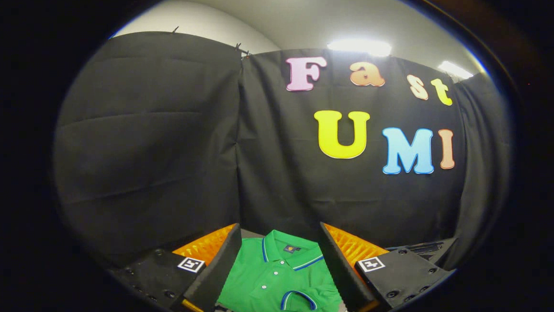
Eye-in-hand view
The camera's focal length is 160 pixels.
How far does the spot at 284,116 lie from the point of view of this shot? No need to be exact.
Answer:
About 92 centimeters from the camera.
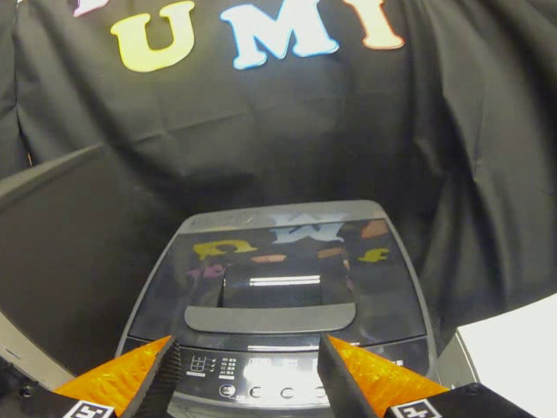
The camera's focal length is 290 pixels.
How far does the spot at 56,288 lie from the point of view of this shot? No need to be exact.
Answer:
About 27 centimeters from the camera.
